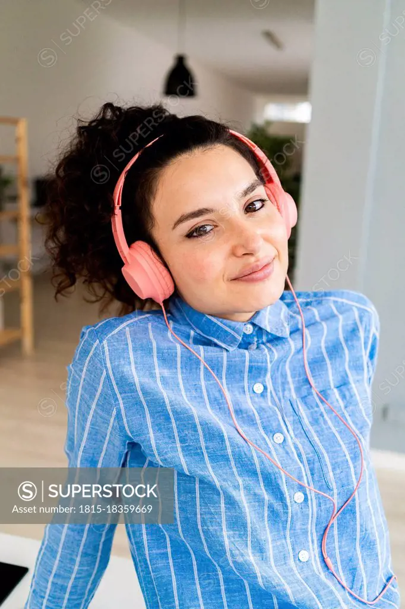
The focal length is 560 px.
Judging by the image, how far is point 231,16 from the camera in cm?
664

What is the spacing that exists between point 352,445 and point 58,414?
8.21 feet

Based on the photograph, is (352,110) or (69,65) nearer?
(352,110)

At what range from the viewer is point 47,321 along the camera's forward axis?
4922mm

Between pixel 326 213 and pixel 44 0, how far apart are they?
506cm

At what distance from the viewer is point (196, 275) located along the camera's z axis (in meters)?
0.81

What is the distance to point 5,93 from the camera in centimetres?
579

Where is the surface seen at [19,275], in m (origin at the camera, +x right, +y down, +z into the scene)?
(-1.34, -0.22, 4.12)

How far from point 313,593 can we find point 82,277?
2.10 feet

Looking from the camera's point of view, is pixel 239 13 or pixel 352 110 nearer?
pixel 352 110

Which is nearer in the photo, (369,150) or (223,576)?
(223,576)

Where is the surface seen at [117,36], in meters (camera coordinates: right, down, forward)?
(-1.11, -3.48, 7.30)

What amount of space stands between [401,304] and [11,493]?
186cm

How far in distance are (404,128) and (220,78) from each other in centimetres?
997

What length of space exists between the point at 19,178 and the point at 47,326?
142cm

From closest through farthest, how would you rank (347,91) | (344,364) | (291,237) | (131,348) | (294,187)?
(131,348) → (344,364) → (347,91) → (291,237) → (294,187)

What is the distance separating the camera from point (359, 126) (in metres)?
2.30

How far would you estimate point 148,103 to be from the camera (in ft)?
3.60

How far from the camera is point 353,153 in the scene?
233 cm

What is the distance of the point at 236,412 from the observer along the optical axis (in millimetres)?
813

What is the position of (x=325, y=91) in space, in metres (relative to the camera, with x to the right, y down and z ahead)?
(0.50, -0.87, 2.30)

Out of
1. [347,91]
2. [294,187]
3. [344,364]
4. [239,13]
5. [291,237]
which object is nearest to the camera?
[344,364]

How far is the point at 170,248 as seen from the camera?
0.85 meters
